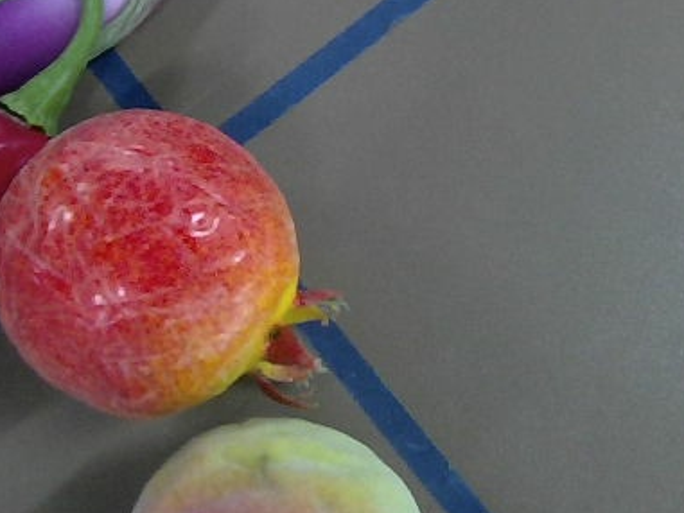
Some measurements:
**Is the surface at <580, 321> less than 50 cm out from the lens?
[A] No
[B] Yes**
[B]

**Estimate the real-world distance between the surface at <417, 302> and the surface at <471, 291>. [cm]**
1.7 cm.

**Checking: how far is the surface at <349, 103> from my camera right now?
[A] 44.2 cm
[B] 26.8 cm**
[B]

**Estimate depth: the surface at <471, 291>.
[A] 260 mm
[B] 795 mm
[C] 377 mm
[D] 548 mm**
[A]

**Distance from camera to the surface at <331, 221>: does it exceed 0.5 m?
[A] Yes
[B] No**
[B]

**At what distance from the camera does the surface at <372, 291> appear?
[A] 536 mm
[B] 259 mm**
[B]

